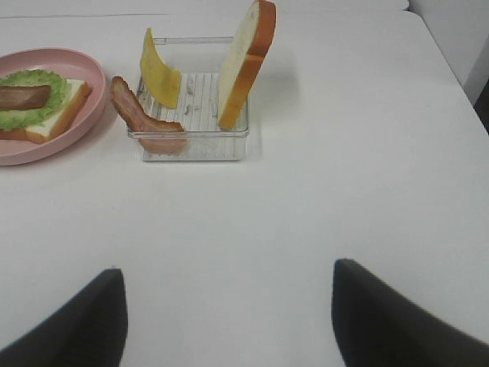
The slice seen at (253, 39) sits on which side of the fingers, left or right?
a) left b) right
b) right
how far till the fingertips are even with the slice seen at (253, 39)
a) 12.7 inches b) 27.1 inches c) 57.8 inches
a) 12.7 inches
